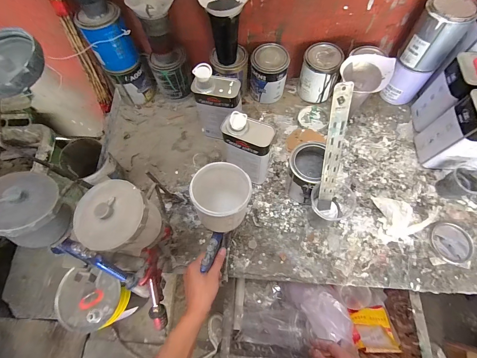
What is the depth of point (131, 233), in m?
0.429
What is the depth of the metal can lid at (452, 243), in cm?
59.0
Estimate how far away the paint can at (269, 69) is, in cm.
73.7
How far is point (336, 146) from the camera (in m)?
0.468
